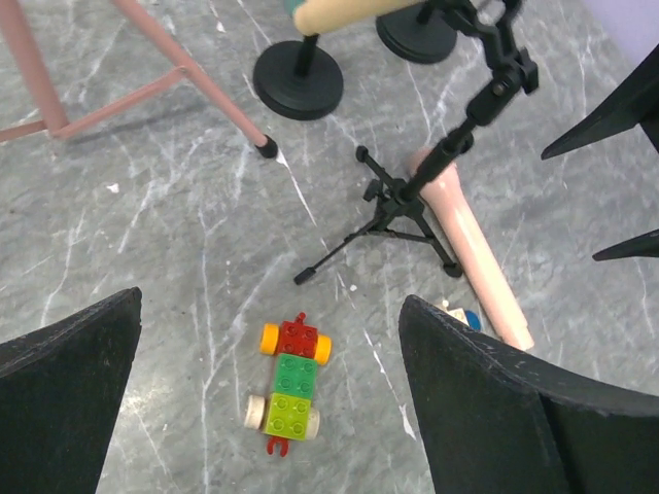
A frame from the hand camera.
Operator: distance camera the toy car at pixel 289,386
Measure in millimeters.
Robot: I'd estimate 352 mm.
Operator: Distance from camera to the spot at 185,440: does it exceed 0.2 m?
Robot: yes
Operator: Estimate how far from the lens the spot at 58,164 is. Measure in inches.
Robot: Somewhere near 16.4 in.
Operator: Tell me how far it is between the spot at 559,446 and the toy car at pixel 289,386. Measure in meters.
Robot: They're about 0.304 m apart.
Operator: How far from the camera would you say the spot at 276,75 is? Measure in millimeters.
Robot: Roughly 511 mm from the viewpoint.
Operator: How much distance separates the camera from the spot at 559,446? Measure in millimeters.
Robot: Roughly 67 mm from the viewpoint.
